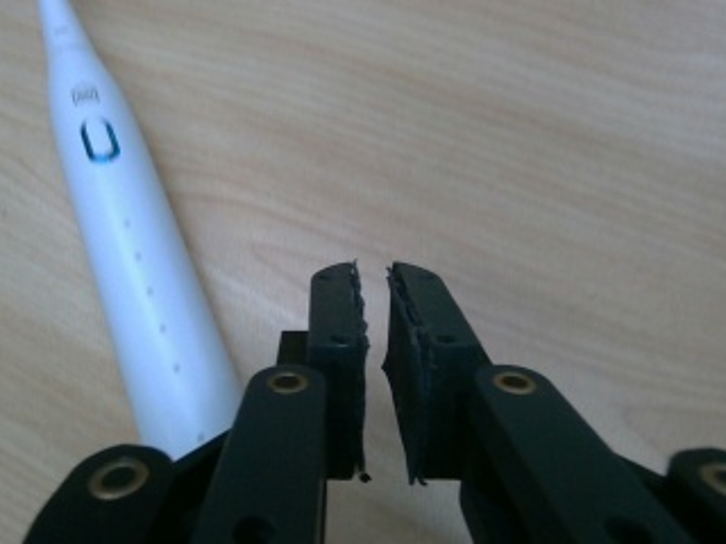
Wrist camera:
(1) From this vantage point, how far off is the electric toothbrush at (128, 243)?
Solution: 12.9 cm
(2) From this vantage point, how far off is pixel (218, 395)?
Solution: 11.8 cm
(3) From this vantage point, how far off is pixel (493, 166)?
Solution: 15.8 cm
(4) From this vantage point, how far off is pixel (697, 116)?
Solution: 16.9 cm
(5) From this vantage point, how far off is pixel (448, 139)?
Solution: 16.1 cm
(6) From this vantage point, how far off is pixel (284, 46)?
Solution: 17.3 cm
